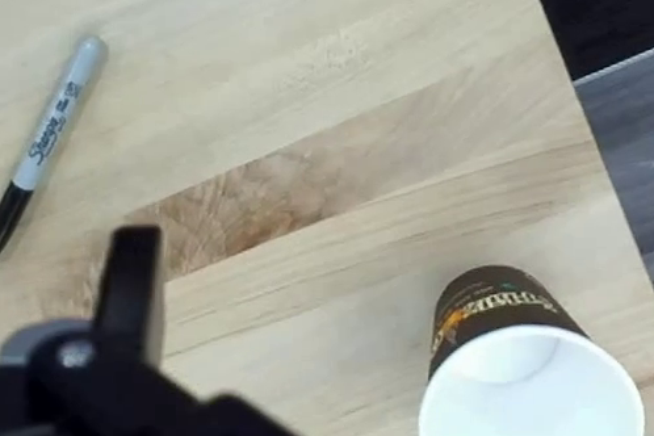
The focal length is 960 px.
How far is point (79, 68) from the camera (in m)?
0.47
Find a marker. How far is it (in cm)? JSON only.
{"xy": [89, 53], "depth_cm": 47.1}
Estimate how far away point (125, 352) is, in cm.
12.1
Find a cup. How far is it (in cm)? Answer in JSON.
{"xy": [533, 401], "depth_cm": 46.3}
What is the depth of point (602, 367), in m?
0.39
